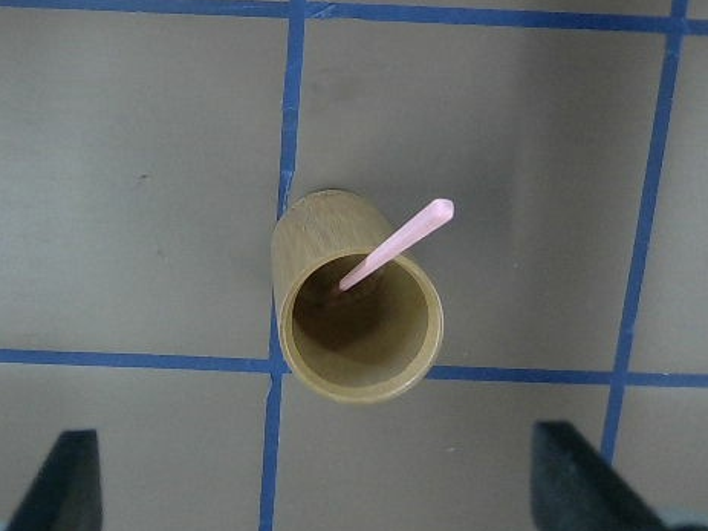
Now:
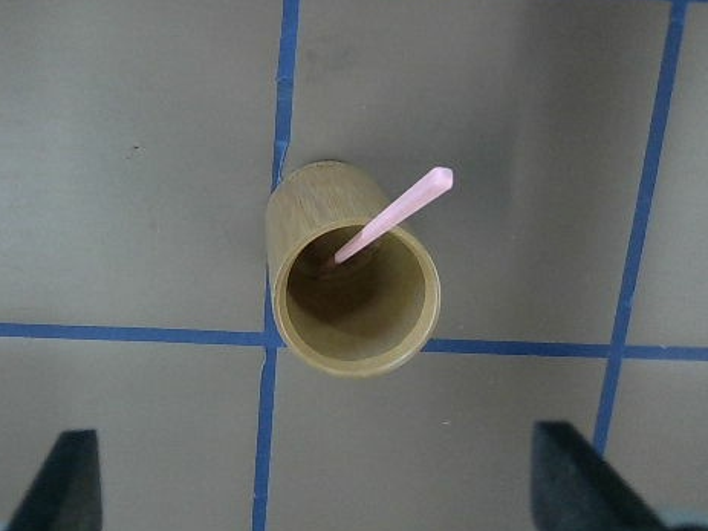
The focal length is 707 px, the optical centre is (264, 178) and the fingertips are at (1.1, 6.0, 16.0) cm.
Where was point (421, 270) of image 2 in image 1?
[424, 297]
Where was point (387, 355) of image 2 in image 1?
[391, 382]
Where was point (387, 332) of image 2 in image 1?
[391, 359]
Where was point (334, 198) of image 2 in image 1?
[338, 226]
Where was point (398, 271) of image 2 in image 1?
[401, 299]
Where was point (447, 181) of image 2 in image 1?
[448, 212]
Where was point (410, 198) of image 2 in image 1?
[413, 228]
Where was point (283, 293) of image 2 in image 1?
[289, 320]
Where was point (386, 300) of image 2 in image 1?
[389, 327]
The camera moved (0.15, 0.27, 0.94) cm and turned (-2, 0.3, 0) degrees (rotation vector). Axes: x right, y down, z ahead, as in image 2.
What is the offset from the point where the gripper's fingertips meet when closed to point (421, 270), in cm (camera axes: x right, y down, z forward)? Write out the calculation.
Match in image 1: (424, 297)
Lens distortion: small
Without the rotation = (424, 297) rotated by (2, -0.3, 0) degrees = (419, 272)
Parallax in x = 419 - 421 = -2 px, too small to triangulate
Depth by eye: about 34.2 cm
Right of the camera = (x - centre x) * depth / focal length = (421 - 264) * 34.2 / 707 = 7.6 cm
Down from the camera = (y - centre y) * depth / focal length = (270 - 178) * 34.2 / 707 = 4.5 cm
Offset = (right, down, depth) - fingertips = (7.6, 4.5, 34.2) - (1.1, 6.0, 16.0) = (6.5, -1.5, 18.2) cm
Would the fingertips close on that exact spot? no
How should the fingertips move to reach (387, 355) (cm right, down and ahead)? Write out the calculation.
Match in image 1: (391, 382)
Lens distortion: small
Without the rotation = (391, 382) rotated by (2, -0.3, 0) degrees = (386, 355)
Parallax in x = 386 - 387 = -1 px, too small to triangulate
Depth by eye: about 34.8 cm
Right of the camera = (x - centre x) * depth / focal length = (387 - 264) * 34.8 / 707 = 6.1 cm
Down from the camera = (y - centre y) * depth / focal length = (355 - 178) * 34.8 / 707 = 8.7 cm
Offset = (right, down, depth) - fingertips = (6.1, 8.7, 34.8) - (1.1, 6.0, 16.0) = (5.0, 2.7, 18.8) cm
Would the fingertips close on that exact spot? no
